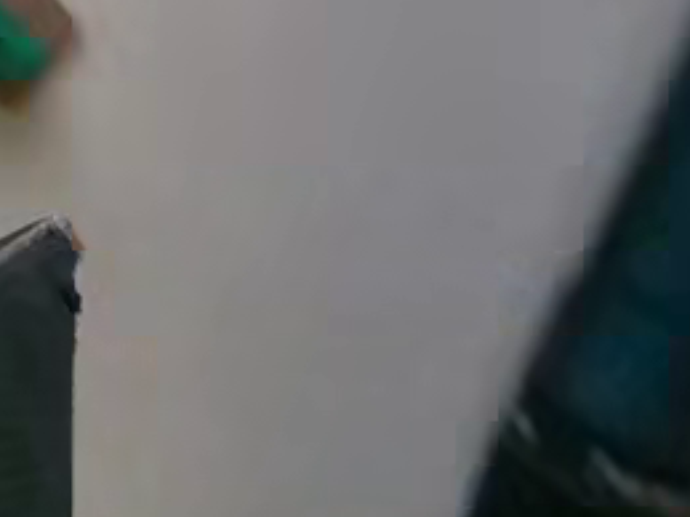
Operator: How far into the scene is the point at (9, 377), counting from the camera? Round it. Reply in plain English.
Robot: The camera sees the point at (9, 377) at a depth of 4 inches.
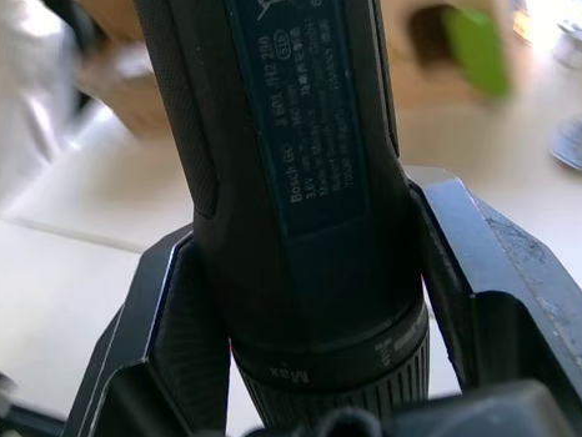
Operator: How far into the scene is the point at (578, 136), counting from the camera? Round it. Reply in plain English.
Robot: The camera sees the point at (578, 136) at a depth of 14 inches.
